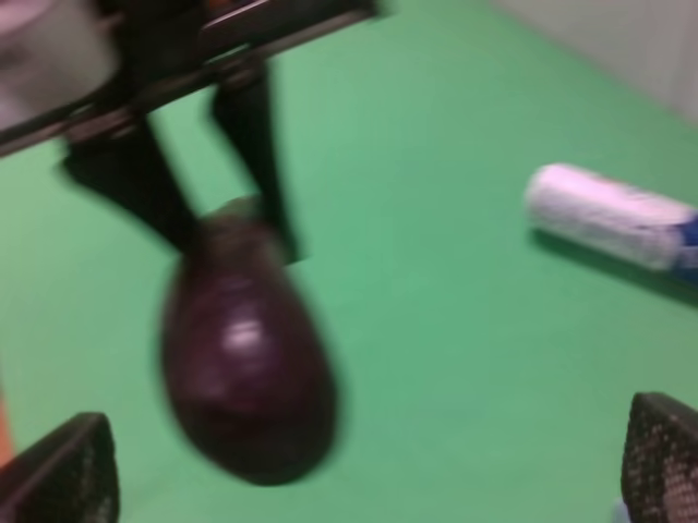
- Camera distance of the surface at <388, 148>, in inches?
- about 22.2 in
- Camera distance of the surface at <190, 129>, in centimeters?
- about 59.8 cm
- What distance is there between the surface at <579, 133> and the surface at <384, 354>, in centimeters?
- about 27.0 cm
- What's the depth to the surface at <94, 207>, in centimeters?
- about 54.2 cm
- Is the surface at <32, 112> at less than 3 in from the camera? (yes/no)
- no
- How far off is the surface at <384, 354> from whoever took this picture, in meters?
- about 0.434 m
